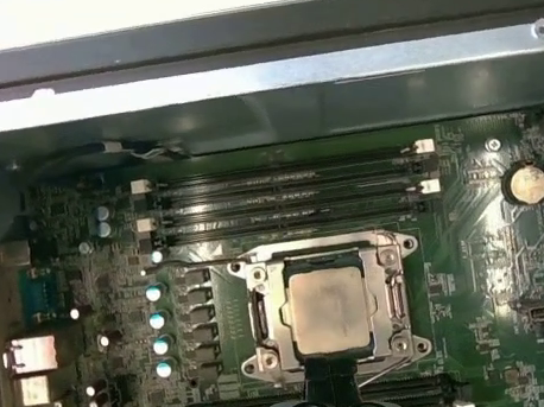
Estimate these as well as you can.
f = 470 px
Hey, which is nearer the camera, the cpu cover located at column 326, row 253 or the surface at column 145, row 128?
The surface at column 145, row 128
Not the pixel distance, the real one: how far is the green motherboard located at column 492, row 301 from the cpu cover located at column 326, row 253?
Approximately 0.093 metres
how far between the surface at column 156, row 245 and the surface at column 145, row 128
Approximately 0.071 metres
Give me the depth of the green motherboard located at column 492, row 301.
Approximately 0.245 metres
Depth estimate for the surface at column 103, row 208, please.
Approximately 0.258 metres
